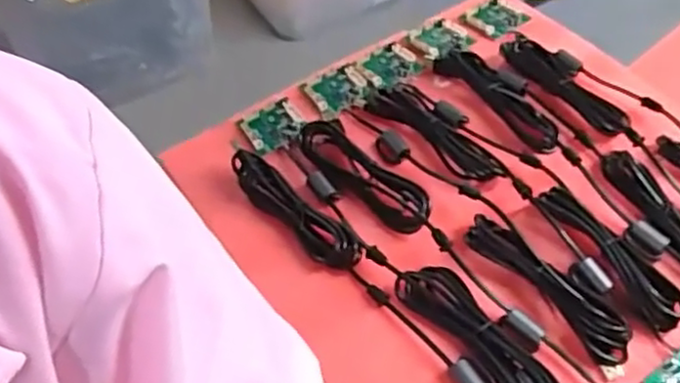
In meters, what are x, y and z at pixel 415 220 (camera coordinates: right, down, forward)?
(0.063, 0.024, 0.582)

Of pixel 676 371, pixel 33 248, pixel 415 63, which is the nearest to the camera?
pixel 33 248

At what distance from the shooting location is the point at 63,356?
209 mm

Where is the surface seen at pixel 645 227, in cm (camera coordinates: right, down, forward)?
(25.0, 2.9, 57.4)

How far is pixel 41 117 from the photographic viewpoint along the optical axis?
191 mm

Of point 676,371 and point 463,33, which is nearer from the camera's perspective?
point 676,371

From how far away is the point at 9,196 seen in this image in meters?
0.178

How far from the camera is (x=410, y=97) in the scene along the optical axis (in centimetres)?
68.5

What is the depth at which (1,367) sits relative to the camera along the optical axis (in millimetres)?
186

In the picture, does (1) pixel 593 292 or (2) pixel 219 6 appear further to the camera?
(2) pixel 219 6

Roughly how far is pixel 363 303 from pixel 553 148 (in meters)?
0.227

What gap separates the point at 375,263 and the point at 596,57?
351mm

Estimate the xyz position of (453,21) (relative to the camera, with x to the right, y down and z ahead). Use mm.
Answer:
(126, -187, 775)

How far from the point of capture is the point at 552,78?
2.220ft

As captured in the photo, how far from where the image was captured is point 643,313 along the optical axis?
1.758ft

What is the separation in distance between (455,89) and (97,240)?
54.6 cm

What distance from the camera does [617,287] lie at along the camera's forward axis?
21.50 inches

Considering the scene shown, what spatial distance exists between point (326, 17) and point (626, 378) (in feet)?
4.337

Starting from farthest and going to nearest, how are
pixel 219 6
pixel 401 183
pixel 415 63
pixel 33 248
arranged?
pixel 219 6 → pixel 415 63 → pixel 401 183 → pixel 33 248

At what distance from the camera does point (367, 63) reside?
740 mm

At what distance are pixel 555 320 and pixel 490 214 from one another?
10.1 centimetres

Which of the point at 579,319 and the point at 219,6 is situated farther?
the point at 219,6

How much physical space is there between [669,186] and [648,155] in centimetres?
3.5
